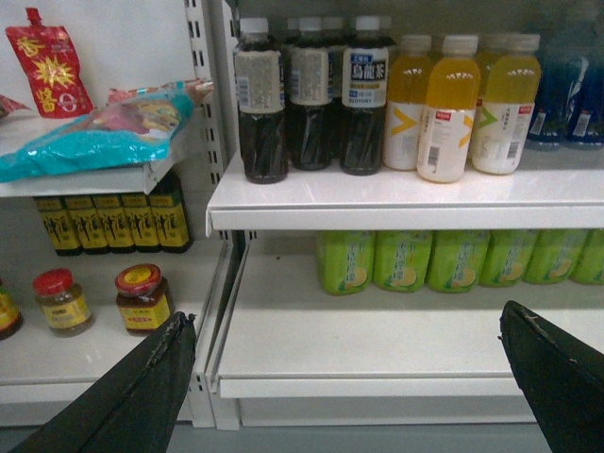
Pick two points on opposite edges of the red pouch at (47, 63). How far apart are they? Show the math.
Actual size ~ 9.5 cm
Edges: (25, 73), (76, 52)
Apparent size = sqrt((76 - 25)**2 + (73 - 52)**2) = 55 px
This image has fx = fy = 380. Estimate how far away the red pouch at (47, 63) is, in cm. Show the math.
Distance = focal length * actual size / apparent size = 380 * 9.5 / 55 = 65.6 cm
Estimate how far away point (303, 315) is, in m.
0.694
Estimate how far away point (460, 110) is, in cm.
48.3
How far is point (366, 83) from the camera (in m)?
0.505
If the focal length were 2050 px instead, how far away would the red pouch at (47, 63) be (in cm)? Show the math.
Distance = focal length * actual size / apparent size = 2050 * 9.5 / 55 = 354.1 cm
